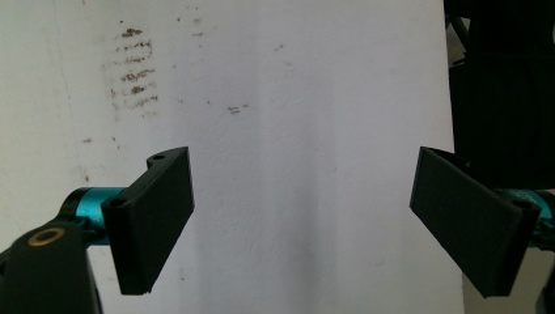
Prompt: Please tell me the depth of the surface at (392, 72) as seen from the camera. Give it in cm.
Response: 20.8 centimetres

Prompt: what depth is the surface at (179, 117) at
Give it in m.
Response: 0.226 metres

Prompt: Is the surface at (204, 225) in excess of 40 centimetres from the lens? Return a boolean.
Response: False

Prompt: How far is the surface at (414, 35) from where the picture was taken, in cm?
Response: 20.5 centimetres

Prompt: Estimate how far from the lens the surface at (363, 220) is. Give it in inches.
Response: 8.6 inches

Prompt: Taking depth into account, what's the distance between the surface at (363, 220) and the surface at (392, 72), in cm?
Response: 11.3 centimetres

